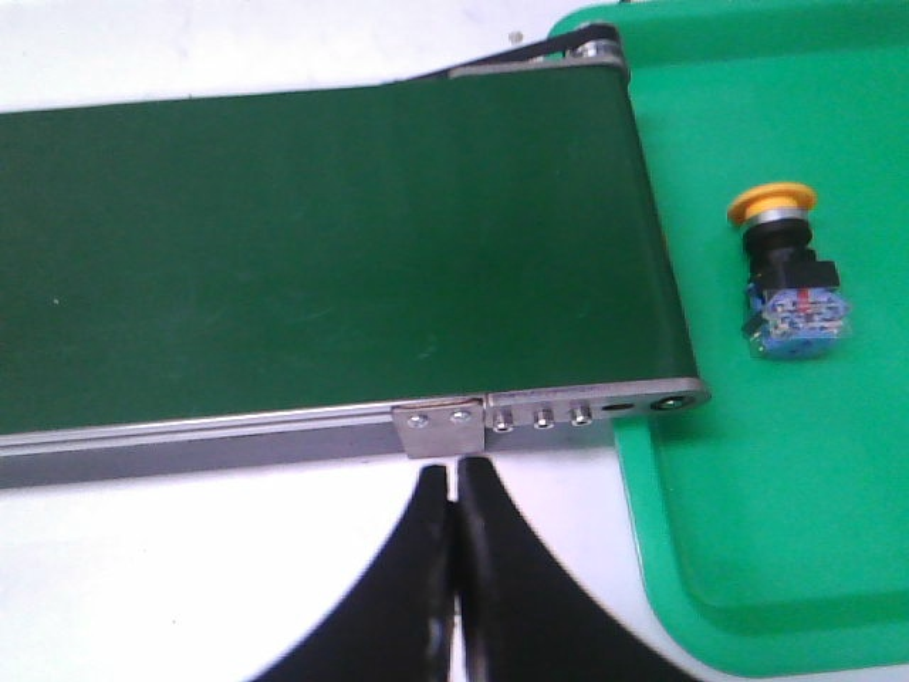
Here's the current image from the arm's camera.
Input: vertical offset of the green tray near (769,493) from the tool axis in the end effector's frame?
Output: Down 100 millimetres
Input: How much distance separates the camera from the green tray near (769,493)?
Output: 297 millimetres
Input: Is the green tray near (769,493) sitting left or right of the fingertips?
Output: Right
